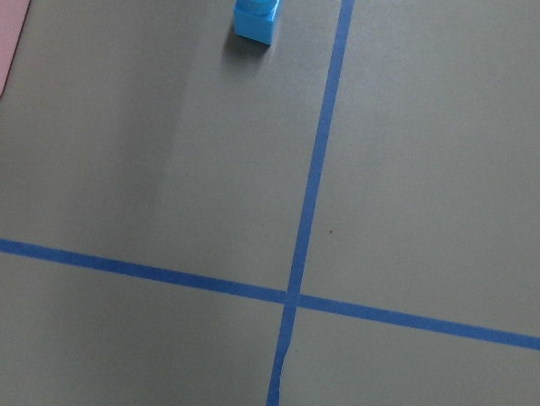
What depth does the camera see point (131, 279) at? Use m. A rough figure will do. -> 0.33 metres
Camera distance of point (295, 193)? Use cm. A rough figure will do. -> 34 centimetres
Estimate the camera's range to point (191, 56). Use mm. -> 342 millimetres
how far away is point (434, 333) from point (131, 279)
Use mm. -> 241 millimetres
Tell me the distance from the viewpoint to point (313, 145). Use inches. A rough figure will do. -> 13 inches
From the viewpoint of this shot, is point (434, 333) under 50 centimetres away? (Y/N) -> Y
